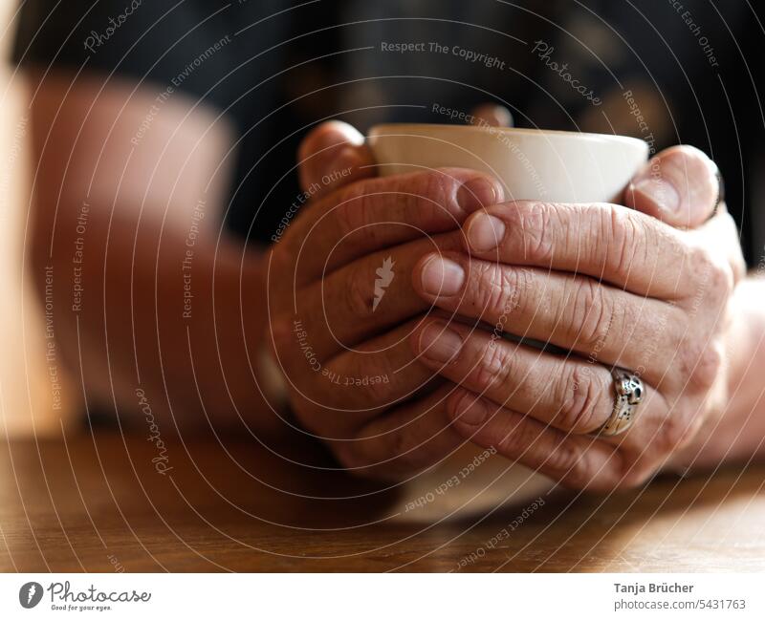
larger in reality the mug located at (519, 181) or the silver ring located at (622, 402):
mug
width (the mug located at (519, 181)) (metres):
0.07
